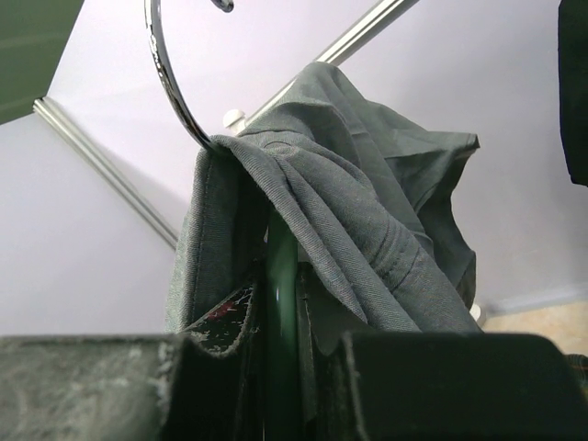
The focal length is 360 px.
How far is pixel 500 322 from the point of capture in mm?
675

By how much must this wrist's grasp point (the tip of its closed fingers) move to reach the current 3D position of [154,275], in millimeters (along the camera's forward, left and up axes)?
(773, 354, -112)

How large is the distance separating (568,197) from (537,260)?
0.13 m

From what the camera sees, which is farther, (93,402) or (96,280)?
(96,280)

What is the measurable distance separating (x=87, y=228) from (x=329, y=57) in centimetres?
76.1

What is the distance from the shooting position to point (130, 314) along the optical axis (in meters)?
0.85

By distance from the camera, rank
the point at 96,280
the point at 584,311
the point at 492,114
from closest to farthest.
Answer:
the point at 492,114
the point at 584,311
the point at 96,280

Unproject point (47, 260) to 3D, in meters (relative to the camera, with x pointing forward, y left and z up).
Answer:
(0.772, 0.535, -0.080)

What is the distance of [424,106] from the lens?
55.4cm

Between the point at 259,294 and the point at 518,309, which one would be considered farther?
the point at 518,309

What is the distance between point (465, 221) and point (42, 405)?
68.3cm

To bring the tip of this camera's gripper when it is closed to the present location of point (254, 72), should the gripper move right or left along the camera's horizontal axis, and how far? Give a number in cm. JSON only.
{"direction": "left", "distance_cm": 6.5}

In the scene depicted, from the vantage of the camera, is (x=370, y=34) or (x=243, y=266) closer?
(x=243, y=266)

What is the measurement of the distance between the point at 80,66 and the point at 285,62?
507mm

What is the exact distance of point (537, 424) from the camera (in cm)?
3.0

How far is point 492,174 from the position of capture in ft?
1.87

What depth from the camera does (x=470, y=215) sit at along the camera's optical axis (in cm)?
62.1

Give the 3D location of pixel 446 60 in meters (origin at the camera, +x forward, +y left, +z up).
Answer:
(0.508, -0.218, 0.233)

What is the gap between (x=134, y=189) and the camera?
0.93 metres

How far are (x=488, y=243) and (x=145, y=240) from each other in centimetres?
79.4

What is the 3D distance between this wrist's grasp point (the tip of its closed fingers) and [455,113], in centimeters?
50.1

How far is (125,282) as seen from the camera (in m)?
0.87

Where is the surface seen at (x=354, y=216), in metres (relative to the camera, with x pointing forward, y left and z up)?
(0.129, -0.022, 0.003)

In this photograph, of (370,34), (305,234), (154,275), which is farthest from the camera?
(154,275)

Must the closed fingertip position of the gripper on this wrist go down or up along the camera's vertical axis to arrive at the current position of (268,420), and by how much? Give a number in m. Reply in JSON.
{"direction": "down", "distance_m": 0.031}

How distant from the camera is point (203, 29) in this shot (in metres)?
0.62

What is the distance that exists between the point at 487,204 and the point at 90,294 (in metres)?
0.83
